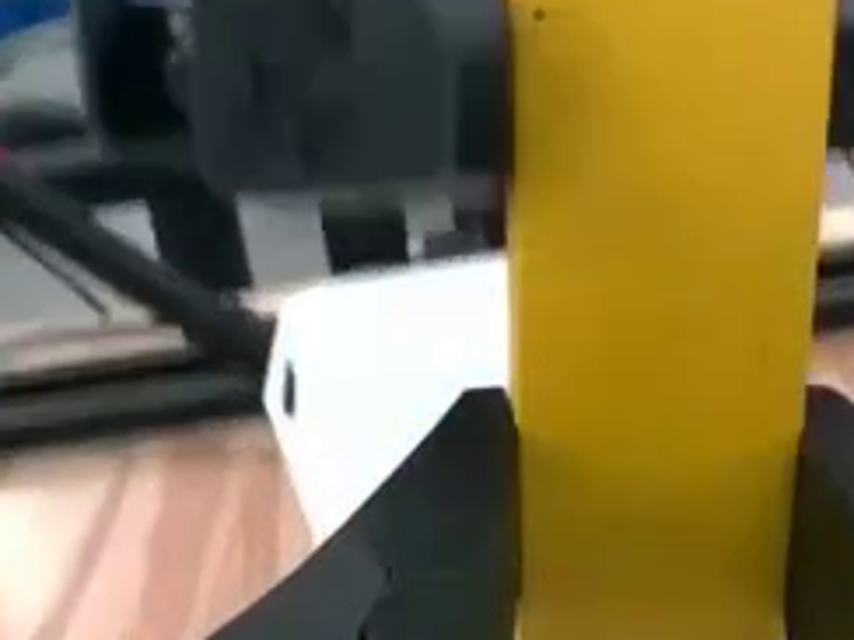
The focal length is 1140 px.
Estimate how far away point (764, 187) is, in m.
0.09
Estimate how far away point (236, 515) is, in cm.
51.1
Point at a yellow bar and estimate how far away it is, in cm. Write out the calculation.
Location: (666, 211)
Edges: (509, 264), (813, 264)
Apparent size = 813 − 509 = 304 px
Physical size ≈ 2.4 cm
Distance = focal length × physical size ÷ apparent size = 1140 × 2.4 ÷ 304 = 9.0 cm
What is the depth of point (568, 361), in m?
0.09
